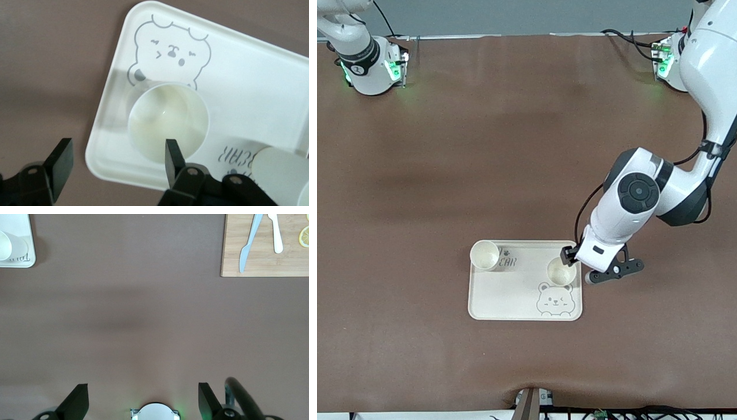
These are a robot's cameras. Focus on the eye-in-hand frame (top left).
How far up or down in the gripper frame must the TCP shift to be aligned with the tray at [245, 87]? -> Up: 3.0 centimetres
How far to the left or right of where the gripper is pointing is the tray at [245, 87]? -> Right: 16.0 centimetres
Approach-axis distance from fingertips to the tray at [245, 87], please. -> 13.4 centimetres
